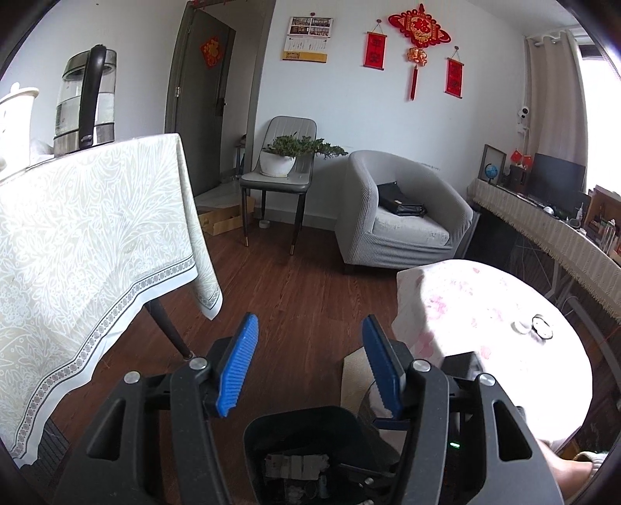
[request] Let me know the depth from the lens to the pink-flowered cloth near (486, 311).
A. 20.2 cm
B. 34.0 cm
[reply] B
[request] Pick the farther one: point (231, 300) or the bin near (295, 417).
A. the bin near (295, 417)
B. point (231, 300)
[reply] B
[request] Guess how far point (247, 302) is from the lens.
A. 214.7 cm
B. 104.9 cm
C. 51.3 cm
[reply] B
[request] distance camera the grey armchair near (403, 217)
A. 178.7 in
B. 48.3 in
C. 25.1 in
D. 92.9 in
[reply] B
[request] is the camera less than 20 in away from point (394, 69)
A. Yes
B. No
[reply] B
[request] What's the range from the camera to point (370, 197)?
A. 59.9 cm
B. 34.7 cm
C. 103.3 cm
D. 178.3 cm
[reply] C
